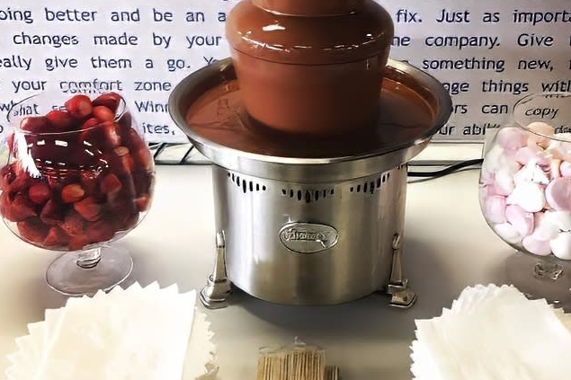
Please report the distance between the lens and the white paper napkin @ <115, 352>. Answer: It's roughly 119 centimetres from the lens.
